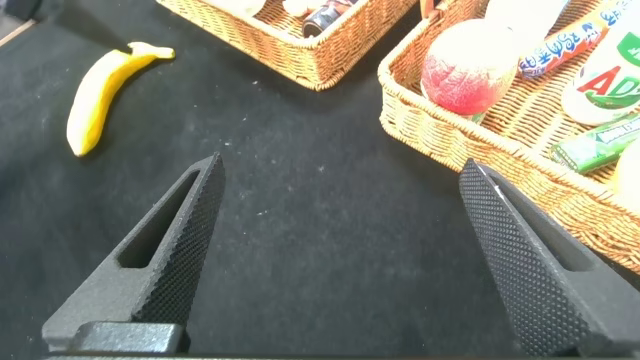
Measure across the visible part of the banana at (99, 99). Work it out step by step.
True size ≈ 16.3 cm
Edges: (67, 136), (148, 44)
Apparent size = √((148 − 67)² + (136 − 44)²) = 123 px
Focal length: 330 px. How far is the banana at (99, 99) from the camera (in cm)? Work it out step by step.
Depth = focal length × true size ÷ apparent size = 330 × 16.3 ÷ 123 = 43.7 cm
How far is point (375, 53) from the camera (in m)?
0.385
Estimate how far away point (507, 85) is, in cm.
23.8
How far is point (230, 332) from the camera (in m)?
0.272
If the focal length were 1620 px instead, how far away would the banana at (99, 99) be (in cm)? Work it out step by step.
Depth = focal length × true size ÷ apparent size = 1620 × 16.3 ÷ 123 = 214.7 cm
